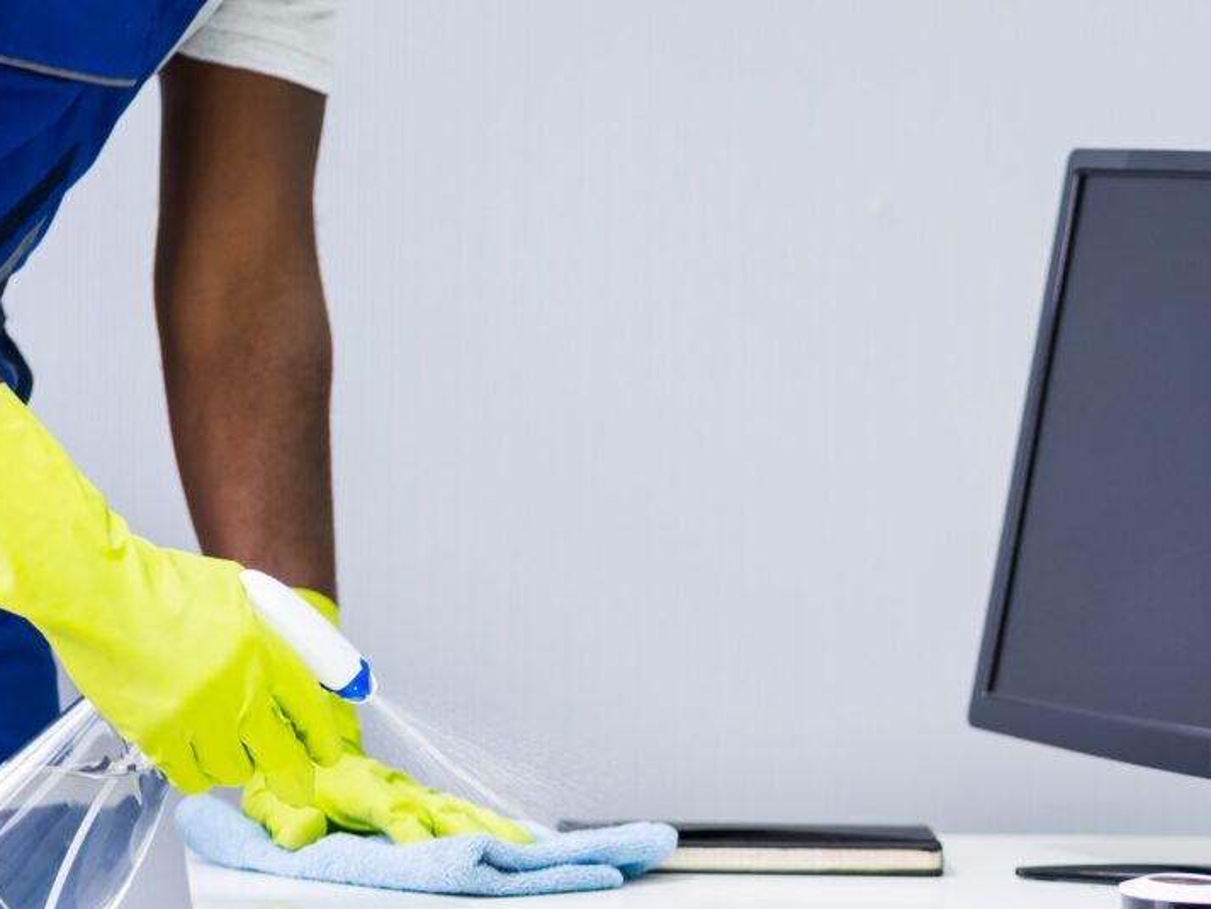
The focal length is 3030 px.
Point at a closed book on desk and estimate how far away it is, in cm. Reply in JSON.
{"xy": [802, 850], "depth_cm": 164.6}
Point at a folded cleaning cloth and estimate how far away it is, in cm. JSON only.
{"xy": [433, 858], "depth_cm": 150.7}
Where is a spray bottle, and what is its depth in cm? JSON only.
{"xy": [78, 819], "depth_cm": 141.0}
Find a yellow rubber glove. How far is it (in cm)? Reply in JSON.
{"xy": [116, 607], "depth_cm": 135.3}
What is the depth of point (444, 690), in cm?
193.1
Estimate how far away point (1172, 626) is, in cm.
160.9
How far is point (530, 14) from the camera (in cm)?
190.5
